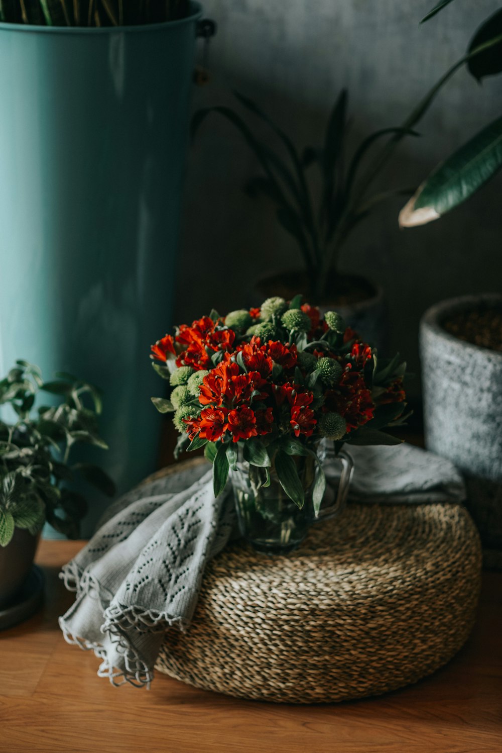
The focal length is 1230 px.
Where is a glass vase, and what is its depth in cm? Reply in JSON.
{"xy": [278, 507], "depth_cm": 186.2}
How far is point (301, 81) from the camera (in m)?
2.52
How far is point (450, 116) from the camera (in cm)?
250.8
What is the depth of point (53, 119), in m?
1.98
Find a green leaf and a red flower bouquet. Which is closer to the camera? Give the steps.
Green leaf: pixel (334, 148), depth ≈ 237.8 cm
Red flower bouquet: pixel (276, 391), depth ≈ 169.3 cm
Compare the depths: 169.3 < 237.8
Closer to the camera: red flower bouquet
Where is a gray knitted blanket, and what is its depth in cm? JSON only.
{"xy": [182, 544], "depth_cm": 187.9}
